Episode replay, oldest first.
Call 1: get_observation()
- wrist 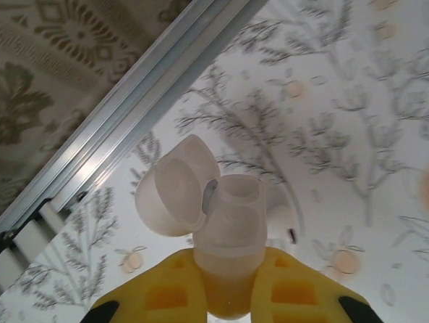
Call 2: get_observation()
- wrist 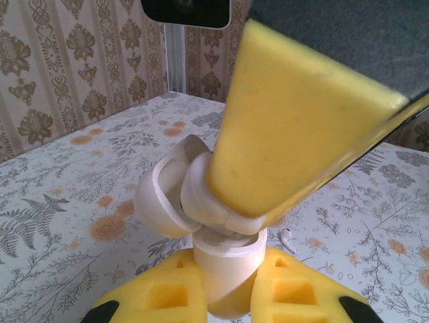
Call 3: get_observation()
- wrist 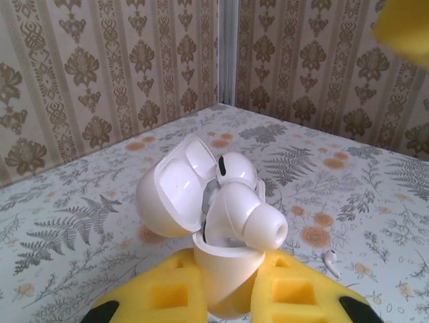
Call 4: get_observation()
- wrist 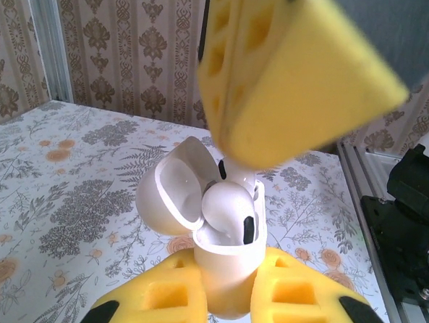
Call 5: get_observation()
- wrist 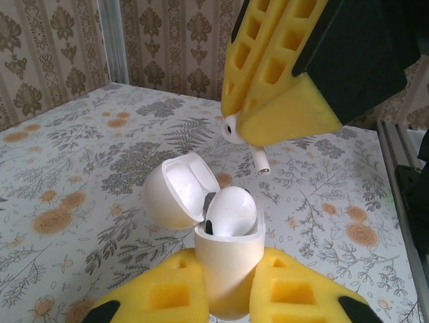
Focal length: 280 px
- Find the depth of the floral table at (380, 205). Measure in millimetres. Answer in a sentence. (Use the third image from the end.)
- The scene depth at the floral table at (380, 205) is 435 millimetres.
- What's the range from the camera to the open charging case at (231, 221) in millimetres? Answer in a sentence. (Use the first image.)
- Seen from the camera, the open charging case at (231, 221) lies at a depth of 86 millimetres.
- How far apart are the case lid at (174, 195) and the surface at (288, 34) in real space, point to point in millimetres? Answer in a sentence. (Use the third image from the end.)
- The straight-line distance between the case lid at (174, 195) and the surface at (288, 34) is 743 millimetres.
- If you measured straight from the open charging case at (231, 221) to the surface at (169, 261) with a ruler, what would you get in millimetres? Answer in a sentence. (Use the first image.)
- Between the open charging case at (231, 221) and the surface at (169, 261), the distance is 21 millimetres.
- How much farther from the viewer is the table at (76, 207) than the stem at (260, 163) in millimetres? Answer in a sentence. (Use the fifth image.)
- Along the viewing axis, the table at (76, 207) lies beyond the stem at (260, 163) by 247 millimetres.
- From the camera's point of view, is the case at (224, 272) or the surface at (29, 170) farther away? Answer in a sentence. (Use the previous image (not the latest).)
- Checking the surface at (29, 170) against the case at (224, 272), the farther from the camera turns out to be the surface at (29, 170).
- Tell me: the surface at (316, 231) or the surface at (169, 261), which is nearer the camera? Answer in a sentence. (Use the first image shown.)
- Looking at the surface at (316, 231) and the surface at (169, 261), what sits nearer the lens is the surface at (169, 261).
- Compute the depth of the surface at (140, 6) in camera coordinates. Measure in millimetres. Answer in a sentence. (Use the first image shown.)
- The camera sees the surface at (140, 6) at a depth of 199 millimetres.
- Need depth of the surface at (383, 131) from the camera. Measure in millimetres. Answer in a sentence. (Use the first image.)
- The image puts the surface at (383, 131) at a depth of 141 millimetres.
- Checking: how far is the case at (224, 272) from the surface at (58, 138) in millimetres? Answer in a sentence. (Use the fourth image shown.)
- Going straight from the case at (224, 272) to the surface at (58, 138) covers 587 millimetres.
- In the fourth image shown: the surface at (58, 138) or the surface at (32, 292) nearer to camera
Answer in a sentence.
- Of the surface at (58, 138) and the surface at (32, 292), the shallower in depth is the surface at (32, 292).
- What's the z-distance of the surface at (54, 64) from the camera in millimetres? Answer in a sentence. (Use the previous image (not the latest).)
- In camera coordinates, the surface at (54, 64) has a depth of 715 millimetres.
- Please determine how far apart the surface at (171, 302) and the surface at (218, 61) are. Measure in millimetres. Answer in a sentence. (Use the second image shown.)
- The actual distance between the surface at (171, 302) and the surface at (218, 61) is close to 784 millimetres.
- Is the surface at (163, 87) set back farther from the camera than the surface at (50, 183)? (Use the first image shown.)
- No.
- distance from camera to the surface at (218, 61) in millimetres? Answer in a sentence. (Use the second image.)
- The scene depth at the surface at (218, 61) is 789 millimetres.
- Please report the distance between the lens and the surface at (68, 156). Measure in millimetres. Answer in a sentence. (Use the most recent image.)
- Seen from the camera, the surface at (68, 156) lies at a depth of 488 millimetres.
